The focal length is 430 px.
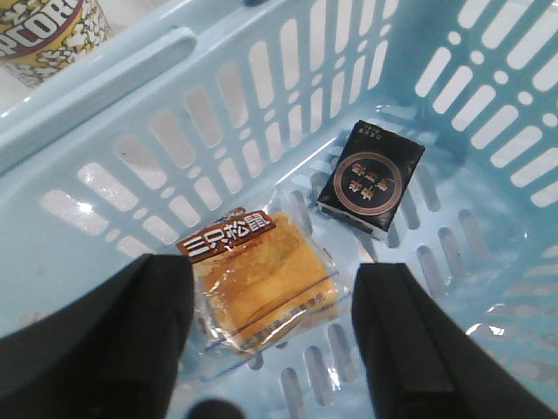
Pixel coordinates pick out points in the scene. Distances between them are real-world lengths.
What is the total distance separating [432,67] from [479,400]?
0.911ft

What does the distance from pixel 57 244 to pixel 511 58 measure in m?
0.265

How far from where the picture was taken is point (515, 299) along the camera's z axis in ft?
0.917

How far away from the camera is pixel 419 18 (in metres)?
0.275

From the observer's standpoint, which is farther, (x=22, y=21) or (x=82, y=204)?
(x=22, y=21)

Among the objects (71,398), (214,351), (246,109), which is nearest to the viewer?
(71,398)

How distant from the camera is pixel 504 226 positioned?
1.055 ft

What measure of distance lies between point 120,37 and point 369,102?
0.227 metres

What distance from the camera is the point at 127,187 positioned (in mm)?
218

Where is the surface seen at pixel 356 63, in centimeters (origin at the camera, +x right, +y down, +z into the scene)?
(5.1, -8.5, 28.7)

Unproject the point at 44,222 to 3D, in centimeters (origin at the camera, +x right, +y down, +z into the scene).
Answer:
(-10.3, 1.4, 18.8)

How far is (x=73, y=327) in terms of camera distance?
7.7 cm

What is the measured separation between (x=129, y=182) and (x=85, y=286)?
61mm

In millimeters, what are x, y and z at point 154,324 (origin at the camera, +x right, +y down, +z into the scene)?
(-25, 27, 88)

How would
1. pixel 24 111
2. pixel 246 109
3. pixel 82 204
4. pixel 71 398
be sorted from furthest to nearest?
pixel 246 109 > pixel 82 204 > pixel 24 111 > pixel 71 398

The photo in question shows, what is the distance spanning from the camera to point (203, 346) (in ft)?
0.890

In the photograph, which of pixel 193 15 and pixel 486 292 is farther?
pixel 486 292

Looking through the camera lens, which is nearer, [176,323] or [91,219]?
[176,323]

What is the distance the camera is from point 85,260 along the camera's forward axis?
225 mm

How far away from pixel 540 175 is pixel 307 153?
6.35 inches

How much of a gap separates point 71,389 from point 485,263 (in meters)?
0.306

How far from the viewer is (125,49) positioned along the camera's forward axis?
164mm

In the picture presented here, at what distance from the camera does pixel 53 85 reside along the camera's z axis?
0.521ft
